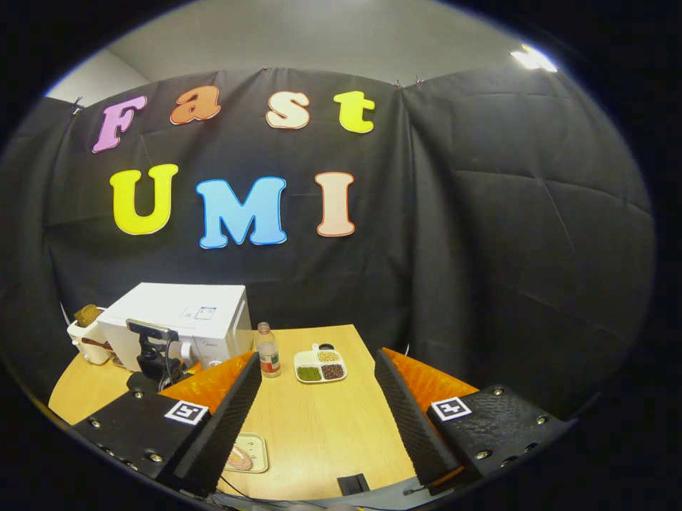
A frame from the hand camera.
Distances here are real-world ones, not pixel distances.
A straight line from the spot at (177, 343) to the spot at (216, 277) would be 46.3 cm long.
A straight line from the spot at (509, 272) to the spot at (357, 309) would be 68.2 cm long.
A straight line from the spot at (227, 382) to the spot at (299, 126) would be 96.1 cm long.
The spot at (227, 382) is at a depth of 9.3 cm.
Compared with the spot at (216, 277), the spot at (357, 309) is farther from the lens by 22.2 cm.
Depth comparison of the spot at (177, 343) and the spot at (353, 346): the farther is the spot at (353, 346).
